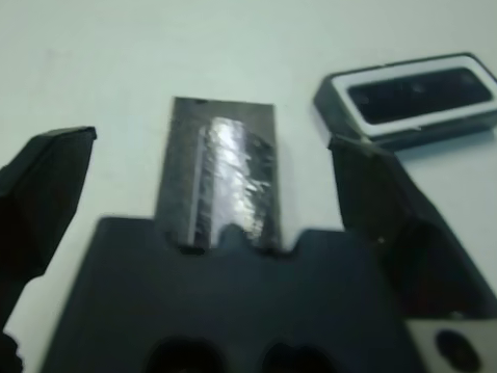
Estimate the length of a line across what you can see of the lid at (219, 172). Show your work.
Physical size ≈ 5.2 cm
Edges: (161, 175), (277, 170)
Size in pixels = √((277 − 161)² + (175 − 170)²) = 116 px
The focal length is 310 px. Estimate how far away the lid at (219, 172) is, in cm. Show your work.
Depth = focal length × physical size ÷ size in pixels = 310 × 5.2 ÷ 116 = 13.9 cm
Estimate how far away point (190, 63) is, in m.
0.205
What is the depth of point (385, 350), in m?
0.041
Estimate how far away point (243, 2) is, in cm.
23.9
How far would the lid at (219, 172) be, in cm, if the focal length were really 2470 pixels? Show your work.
Depth = focal length × physical size ÷ size in pixels = 2470 × 5.2 ÷ 116 = 110.7 cm
